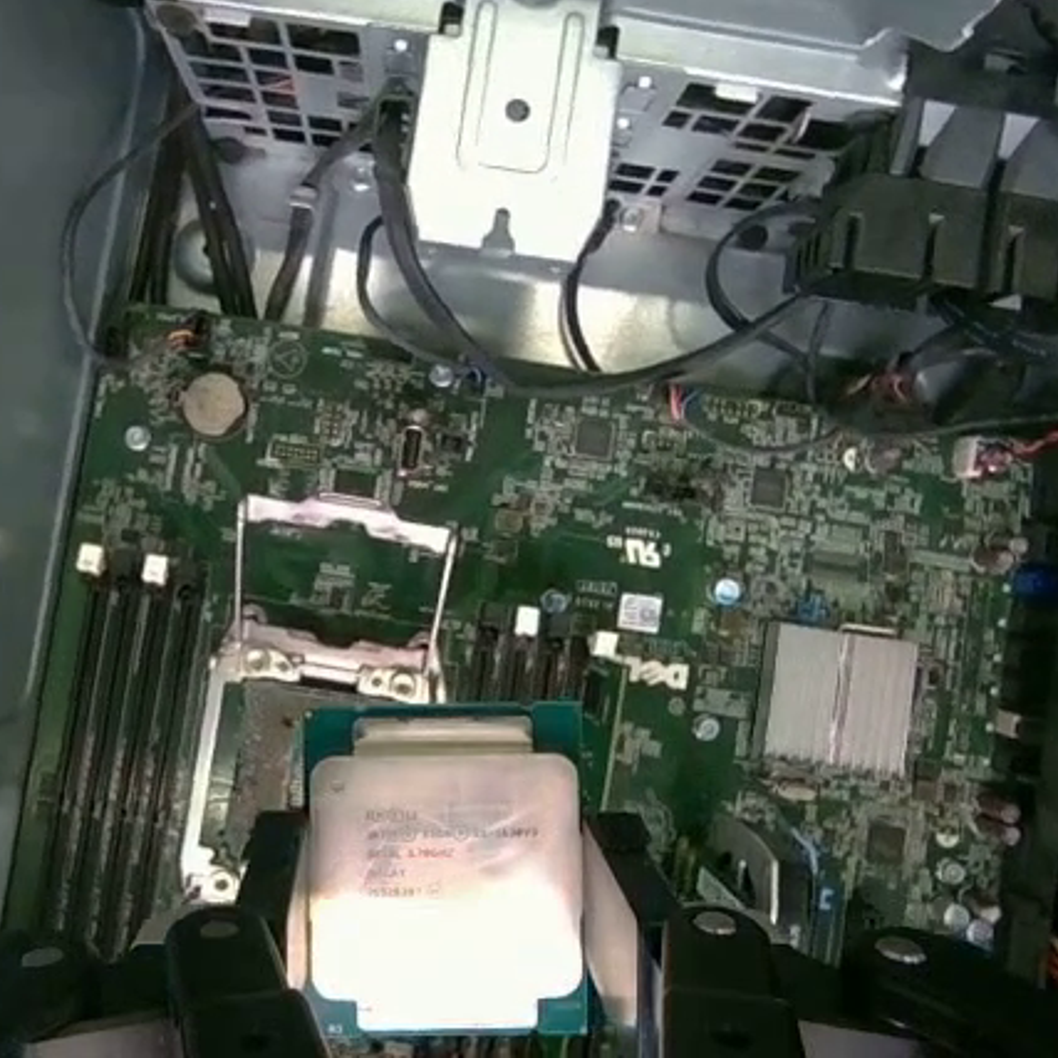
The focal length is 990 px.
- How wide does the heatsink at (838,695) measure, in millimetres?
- 45 mm
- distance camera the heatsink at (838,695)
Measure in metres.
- 0.303 m
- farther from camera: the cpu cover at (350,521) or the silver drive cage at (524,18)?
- the cpu cover
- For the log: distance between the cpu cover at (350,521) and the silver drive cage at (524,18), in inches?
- 6.1 in
